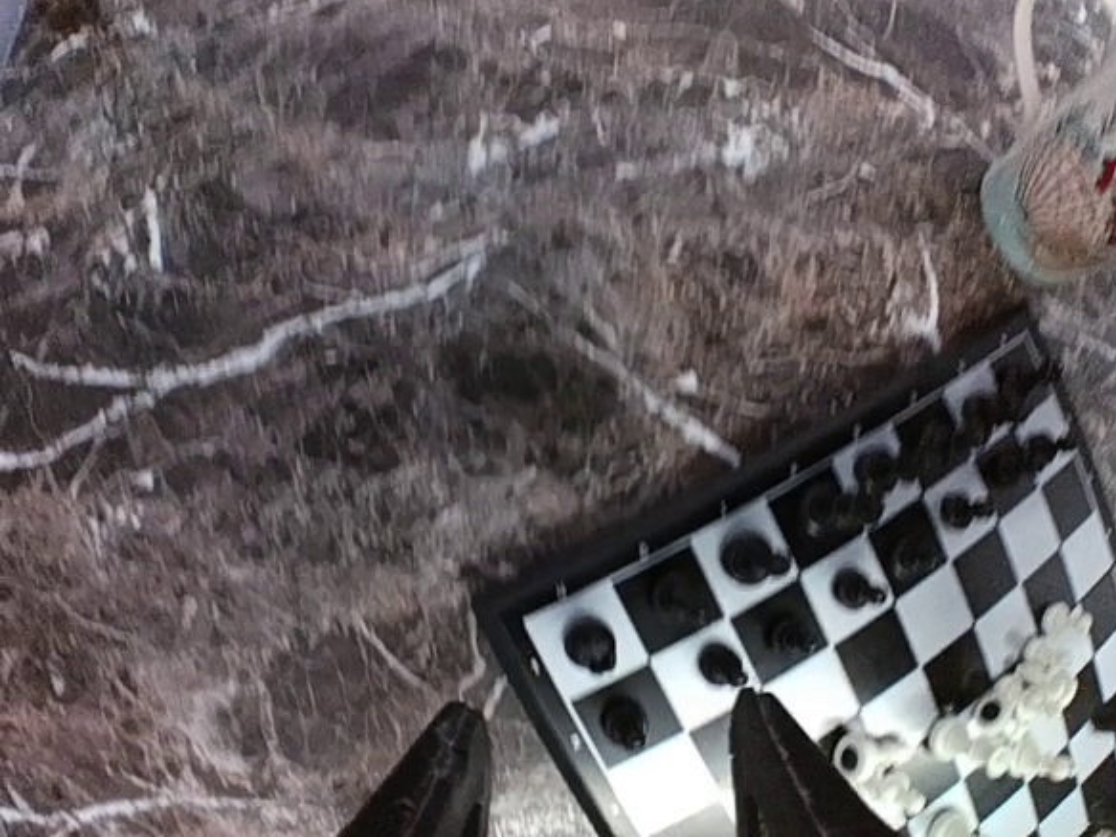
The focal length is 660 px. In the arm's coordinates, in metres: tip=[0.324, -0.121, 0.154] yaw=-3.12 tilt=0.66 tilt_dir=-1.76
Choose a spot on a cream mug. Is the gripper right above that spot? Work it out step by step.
Cream mug: at (1113, 171)
Going straight down, the gripper lands at: (550, 621)
Offset right in the picture ≈ 0.218 m
Offset up in the picture ≈ 0.156 m
Picture right, in the arm's axes = (cos(yaw), sin(yaw)) = (cos(-3.12), sin(-3.12)) = (-1.000, -0.022)
Picture up, in the arm's axes = (-sin(yaw), cos(yaw)) = (0.022, -1.000)
Move = offset right * picture right + offset up * picture up = 0.218 * (-1.000, -0.022) + 0.156 * (0.022, -1.000) = (-0.215, -0.161) m
Target = tip + move = (0.324, -0.121) + (-0.215, -0.161) = (0.109, -0.282) m
Length of the move = sqrt((-0.215)^2 + (-0.161)^2) = 0.269 m
Lined up (within 0.02 m)? 0.269 >= 0.02, so no
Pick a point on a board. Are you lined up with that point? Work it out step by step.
Board: at (894, 663)
Going straight down, the gripper lands at: (550, 621)
Offset right in the picture ≈ 0.134 m
Offset up in the picture ≈ -0.029 m
Picture right, in the arm's axes = (cos(yaw), sin(yaw)) = (cos(-3.12), sin(-3.12)) = (-1.000, -0.022)
Picture up, in the arm's axes = (-sin(yaw), cos(yaw)) = (0.022, -1.000)
Move = offset right * picture right + offset up * picture up = 0.134 * (-1.000, -0.022) + (-0.029) * (0.022, -1.000) = (-0.135, 0.026) m
Target = tip + move = (0.324, -0.121) + (-0.135, 0.026) = (0.189, -0.095) m
Length of the move = sqrt((-0.135)^2 + 0.026^2) = 0.137 m
Lined up (within 0.02 m)? 0.137 >= 0.02, so no
